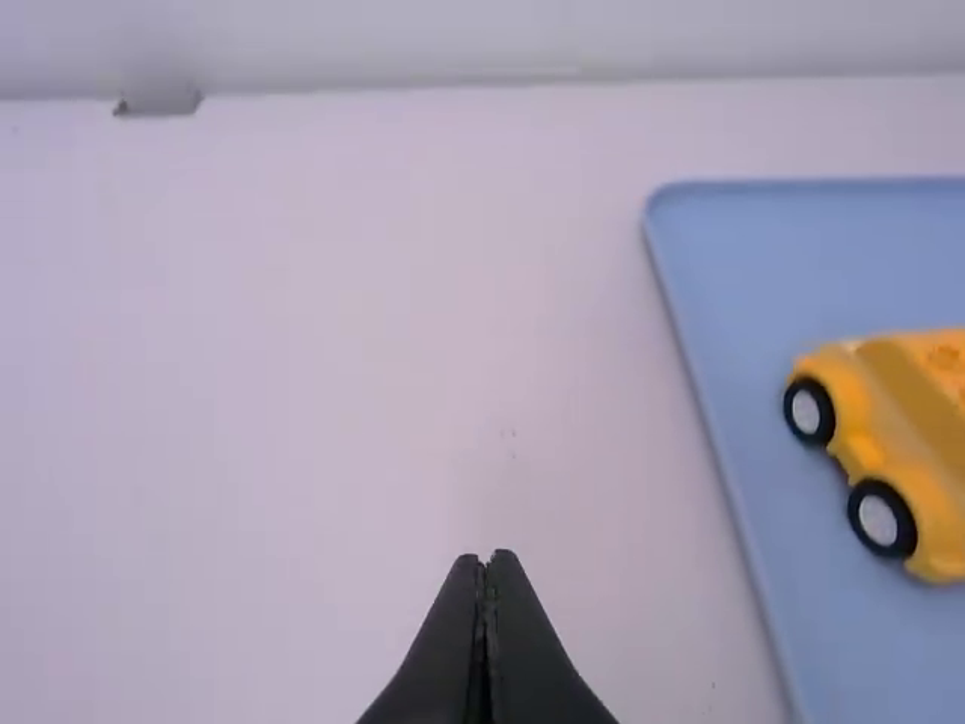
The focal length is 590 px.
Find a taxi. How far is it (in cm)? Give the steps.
Location: (890, 454)
Opposite edges: (874, 337), (874, 551)
Size in the image = 551 - 337 = 214 px
Actual size ~ 7.7 cm
Distance = focal length * actual size / size in the image = 590 * 7.7 / 214 = 21.2 cm
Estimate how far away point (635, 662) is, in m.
0.20
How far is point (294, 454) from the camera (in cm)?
25.0
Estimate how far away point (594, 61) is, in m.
0.49
